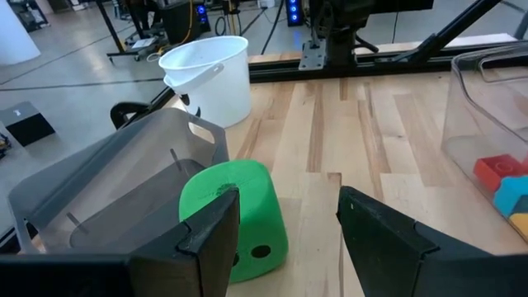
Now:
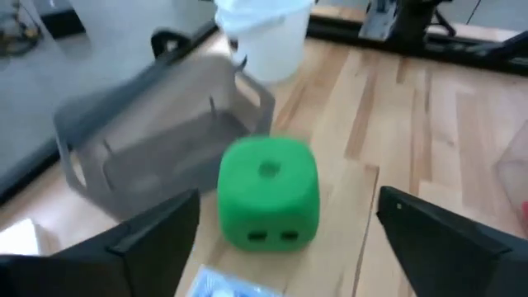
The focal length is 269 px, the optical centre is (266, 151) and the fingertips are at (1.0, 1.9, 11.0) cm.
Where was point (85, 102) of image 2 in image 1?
[46, 181]
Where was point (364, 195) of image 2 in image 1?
[332, 201]
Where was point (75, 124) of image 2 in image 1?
[37, 205]
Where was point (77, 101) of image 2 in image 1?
[35, 179]
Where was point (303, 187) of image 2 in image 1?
[258, 198]
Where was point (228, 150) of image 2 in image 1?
[185, 183]
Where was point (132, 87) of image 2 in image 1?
[95, 157]
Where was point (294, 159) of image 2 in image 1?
[248, 175]
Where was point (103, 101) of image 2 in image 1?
[67, 179]
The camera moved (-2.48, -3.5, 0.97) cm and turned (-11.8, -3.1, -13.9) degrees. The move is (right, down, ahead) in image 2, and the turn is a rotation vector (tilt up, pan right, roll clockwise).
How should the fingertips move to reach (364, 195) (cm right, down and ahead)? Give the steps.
Same point in image 1: (332, 201)
Lens distortion: small
Without the rotation = (332, 201) rotated by (11.8, 3.1, 13.9) degrees = (339, 162)
Disparity in y = 162 − 195 = -33 px
Pixels from centre = 162 − 151 = 11 px
Depth = (focal length × move down − pixels from centre × move ahead) ÷ disparity = (269 × (-3.5) − 11 × 0.97) ÷ (-33) = (-941.5 − 10.67) ÷ (-33) = -952.17 ÷ (-33) = 28.9 cm
Right of the camera = (x − centre x) × depth ÷ focal length = (364 − 266) × 28.9 ÷ 269 = 10.5 cm
Down from the camera = (y − centre y) × depth ÷ focal length = (195 − 151) × 28.9 ÷ 269 = 4.7 cm
Offset = (right, down, depth) − fingertips = (10.5, 4.7, 28.9) − (1.0, 1.9, 11.0) = (9.5, 2.8, 17.9) cm
Would the fingertips close on that exact spot? no
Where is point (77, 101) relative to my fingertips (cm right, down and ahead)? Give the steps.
Same point in image 1: (35, 179)
Lens distortion: small
Without the rotation = (35, 179) rotated by (11.8, 3.1, 13.9) degrees = (61, 70)
Disparity in y = 70 − 101 = -31 px
Pixels from centre = 70 − 151 = -81 px
Depth = (focal length × move down − pixels from centre × move ahead) ÷ disparity = (269 × (-3.5) − (-81) × 0.97) ÷ (-31) = (-941.5 − (-78.57)) ÷ (-31) = -862.93 ÷ (-31) = 27.8 cm
Right of the camera ≈ -19.9 cm
Down from the camera ≈ -5.2 cm
Offset = (right, down, depth) − fingertips = (-19.9, -5.2, 27.8) − (1.0, 1.9, 11.0) = (-20.9, -7.1, 16.8) cm
Would the fingertips close on that exact spot? no
